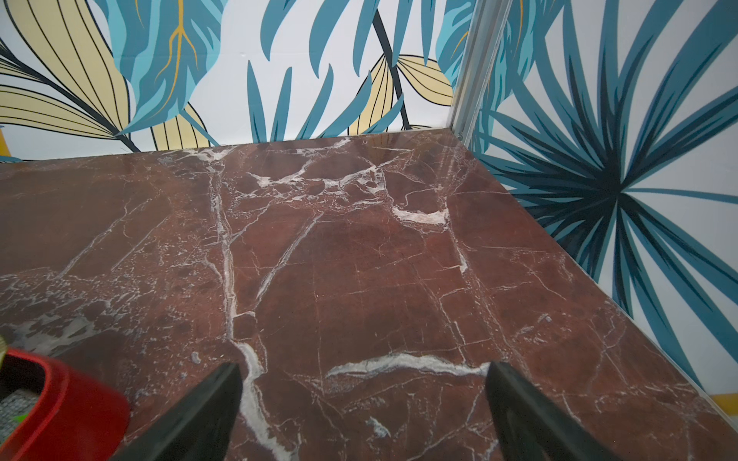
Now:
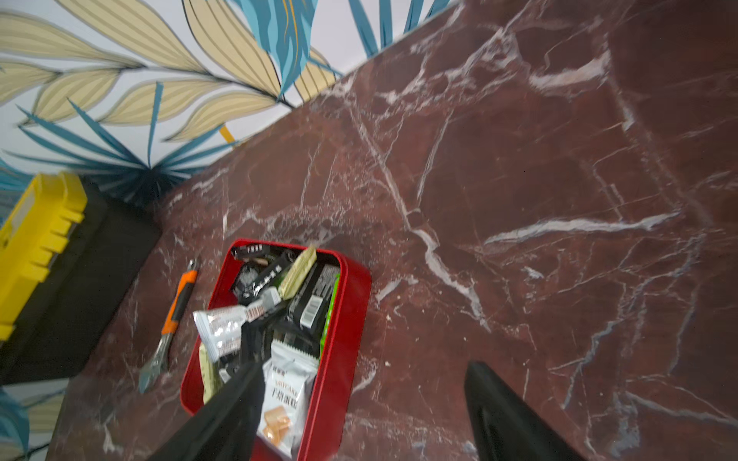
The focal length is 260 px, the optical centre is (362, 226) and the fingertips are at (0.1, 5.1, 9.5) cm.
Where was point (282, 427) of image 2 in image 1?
out of view
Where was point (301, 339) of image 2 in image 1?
out of view
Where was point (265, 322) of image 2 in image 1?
out of view
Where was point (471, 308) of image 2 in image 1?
out of view
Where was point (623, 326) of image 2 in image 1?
out of view
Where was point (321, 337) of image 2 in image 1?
out of view
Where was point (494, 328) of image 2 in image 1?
out of view
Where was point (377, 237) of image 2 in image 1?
[174, 346]
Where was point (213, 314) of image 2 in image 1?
out of view
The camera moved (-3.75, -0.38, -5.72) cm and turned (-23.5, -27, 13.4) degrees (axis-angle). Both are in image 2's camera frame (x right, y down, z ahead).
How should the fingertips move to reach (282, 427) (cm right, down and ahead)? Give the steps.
Same point in image 1: out of view, so can't triangulate
Estimated depth ~ 22.9 cm
Right of the camera ~ -7.1 cm
Down from the camera ~ 16.5 cm
Offset = (right, down, depth) - fingertips = (-7.1, 16.5, 22.9) - (0.1, 5.1, 9.5) = (-7.2, 11.4, 13.4) cm
Between the fingers? no
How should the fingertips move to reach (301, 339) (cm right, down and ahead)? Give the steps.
Same point in image 1: out of view, so can't triangulate
Estimated depth ~ 26.3 cm
Right of the camera ~ -6.2 cm
Down from the camera ~ 10.7 cm
Offset = (right, down, depth) - fingertips = (-6.2, 10.7, 26.3) - (0.1, 5.1, 9.5) = (-6.3, 5.6, 16.8) cm
Between the fingers? no
